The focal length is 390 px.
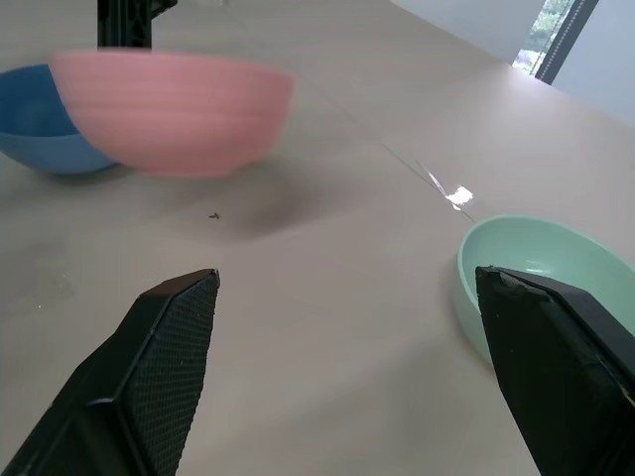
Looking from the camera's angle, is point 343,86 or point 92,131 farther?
point 343,86

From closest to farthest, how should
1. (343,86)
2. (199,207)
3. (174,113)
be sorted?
1. (174,113)
2. (199,207)
3. (343,86)

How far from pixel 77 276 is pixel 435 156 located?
0.37 metres

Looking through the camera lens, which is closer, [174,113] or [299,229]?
[174,113]

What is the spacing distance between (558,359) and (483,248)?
224 mm

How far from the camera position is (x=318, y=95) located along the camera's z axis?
505mm

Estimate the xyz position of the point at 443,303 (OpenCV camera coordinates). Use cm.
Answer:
(9.8, 4.9, 29.1)

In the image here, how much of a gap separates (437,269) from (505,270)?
0.762 ft

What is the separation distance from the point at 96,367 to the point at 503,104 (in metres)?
0.64

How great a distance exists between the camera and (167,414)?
6.8 cm

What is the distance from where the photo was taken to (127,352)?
0.06 m

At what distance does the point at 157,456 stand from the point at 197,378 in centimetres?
2.0

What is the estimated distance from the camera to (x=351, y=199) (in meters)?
0.37

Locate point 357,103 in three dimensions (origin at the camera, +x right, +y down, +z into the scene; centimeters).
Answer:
(5.9, -17.4, 50.4)

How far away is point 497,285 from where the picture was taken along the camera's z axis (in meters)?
0.09

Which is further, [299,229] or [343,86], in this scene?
[343,86]

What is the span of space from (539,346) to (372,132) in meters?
0.41

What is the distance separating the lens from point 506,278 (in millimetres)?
87

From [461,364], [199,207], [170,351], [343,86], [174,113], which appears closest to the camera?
[170,351]

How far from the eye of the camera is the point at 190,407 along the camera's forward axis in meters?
0.08

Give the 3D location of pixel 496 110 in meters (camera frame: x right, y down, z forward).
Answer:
(0.263, -0.182, 0.553)

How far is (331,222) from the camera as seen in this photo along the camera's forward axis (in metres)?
0.34

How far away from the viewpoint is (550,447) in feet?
0.23
